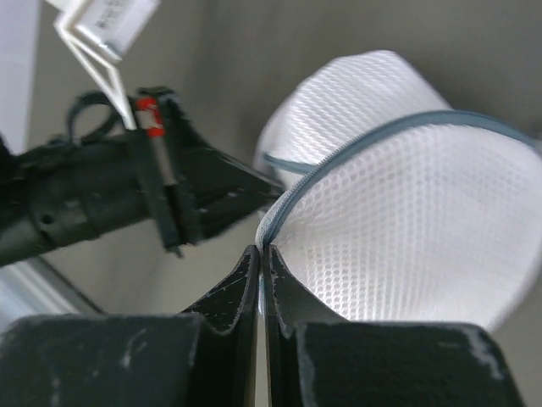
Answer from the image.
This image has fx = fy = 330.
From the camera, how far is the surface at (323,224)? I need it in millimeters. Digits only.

159

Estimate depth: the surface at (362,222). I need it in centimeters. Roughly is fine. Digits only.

16

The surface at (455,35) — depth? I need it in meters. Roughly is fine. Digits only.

0.20

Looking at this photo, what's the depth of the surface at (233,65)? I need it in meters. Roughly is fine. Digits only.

0.28

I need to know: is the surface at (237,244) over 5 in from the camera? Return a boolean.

True

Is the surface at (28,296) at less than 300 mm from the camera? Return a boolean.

False

